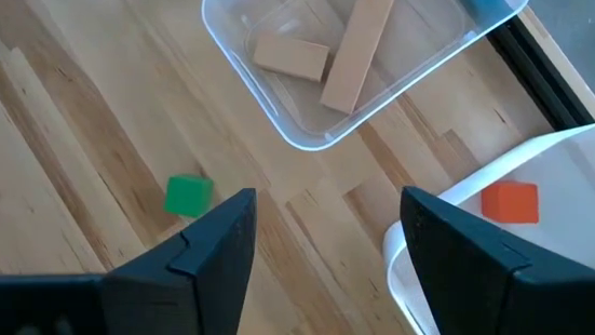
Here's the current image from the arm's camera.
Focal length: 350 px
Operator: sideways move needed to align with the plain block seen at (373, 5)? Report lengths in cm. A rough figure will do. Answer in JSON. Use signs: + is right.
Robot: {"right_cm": 5}
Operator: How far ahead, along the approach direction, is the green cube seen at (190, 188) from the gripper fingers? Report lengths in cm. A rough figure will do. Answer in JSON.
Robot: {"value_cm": 16}
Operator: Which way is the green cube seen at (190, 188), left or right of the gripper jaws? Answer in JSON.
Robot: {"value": "left"}
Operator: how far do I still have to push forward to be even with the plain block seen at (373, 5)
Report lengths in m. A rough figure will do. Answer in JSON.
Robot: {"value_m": 0.22}
